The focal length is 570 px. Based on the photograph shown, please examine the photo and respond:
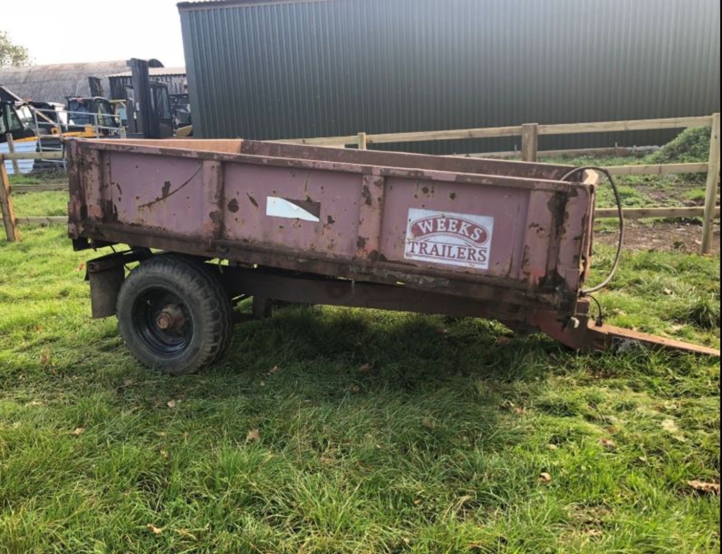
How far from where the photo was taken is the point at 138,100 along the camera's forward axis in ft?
61.6

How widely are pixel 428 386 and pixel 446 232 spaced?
1128 mm

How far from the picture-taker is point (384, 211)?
3.42 meters

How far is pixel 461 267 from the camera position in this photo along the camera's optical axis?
3.34 m

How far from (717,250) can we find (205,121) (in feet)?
47.2

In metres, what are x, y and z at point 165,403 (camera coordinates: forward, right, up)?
(3.73, -1.28, -0.83)

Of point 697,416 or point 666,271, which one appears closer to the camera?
point 697,416

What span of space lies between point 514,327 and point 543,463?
1079 mm

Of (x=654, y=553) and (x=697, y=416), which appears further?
(x=697, y=416)

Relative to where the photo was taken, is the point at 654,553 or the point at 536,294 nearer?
the point at 654,553

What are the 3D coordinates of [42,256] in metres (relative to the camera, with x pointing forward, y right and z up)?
(7.80, -4.35, 0.28)

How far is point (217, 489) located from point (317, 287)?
1698mm

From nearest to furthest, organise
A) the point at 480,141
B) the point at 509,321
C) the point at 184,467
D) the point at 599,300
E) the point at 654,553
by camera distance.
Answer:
the point at 654,553
the point at 184,467
the point at 509,321
the point at 599,300
the point at 480,141

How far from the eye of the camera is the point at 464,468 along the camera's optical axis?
2951 millimetres

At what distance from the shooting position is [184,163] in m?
3.82

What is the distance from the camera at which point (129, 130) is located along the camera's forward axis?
20.5 m

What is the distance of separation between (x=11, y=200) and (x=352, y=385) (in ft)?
23.6

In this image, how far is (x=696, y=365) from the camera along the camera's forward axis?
150 inches

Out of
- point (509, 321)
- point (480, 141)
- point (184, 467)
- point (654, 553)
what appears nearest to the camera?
point (654, 553)

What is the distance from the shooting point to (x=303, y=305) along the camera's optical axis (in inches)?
210

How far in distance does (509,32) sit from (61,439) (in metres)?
15.6

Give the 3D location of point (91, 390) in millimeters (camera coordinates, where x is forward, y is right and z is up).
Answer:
(3908, -1847, -779)

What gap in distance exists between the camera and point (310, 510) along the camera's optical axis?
2.61 meters
